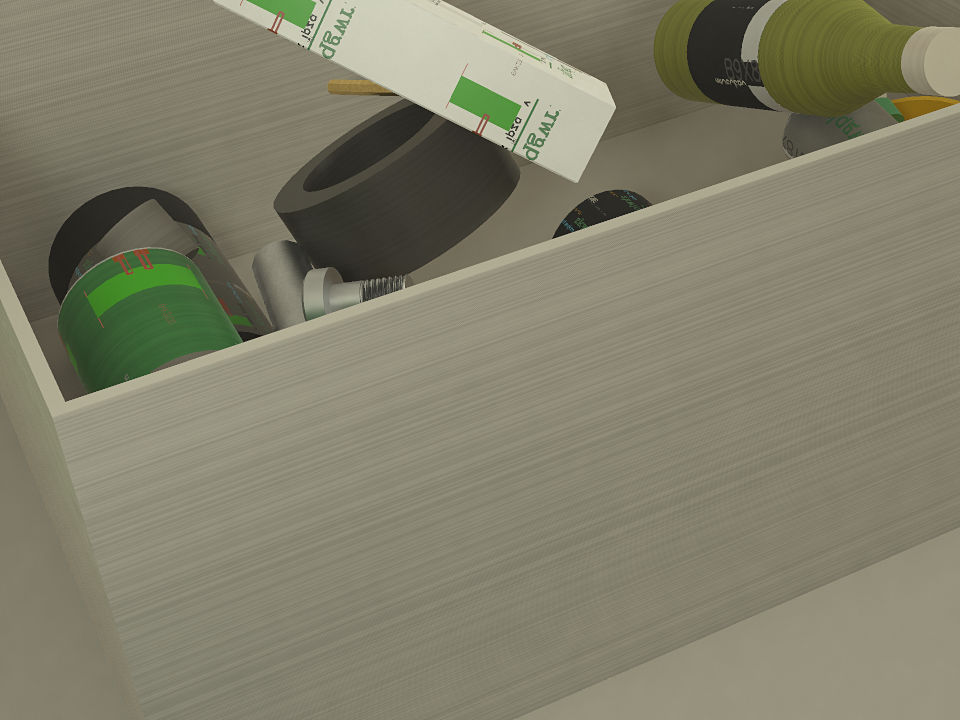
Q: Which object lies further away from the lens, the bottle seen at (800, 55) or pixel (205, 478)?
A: The bottle seen at (800, 55)
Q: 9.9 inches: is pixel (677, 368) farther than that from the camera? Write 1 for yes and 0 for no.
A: 1
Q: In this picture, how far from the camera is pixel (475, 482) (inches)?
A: 23.3 inches
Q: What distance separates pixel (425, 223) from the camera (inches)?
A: 29.0 inches
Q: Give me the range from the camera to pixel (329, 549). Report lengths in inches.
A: 22.8 inches
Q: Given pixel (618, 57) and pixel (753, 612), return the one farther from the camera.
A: Pixel (618, 57)
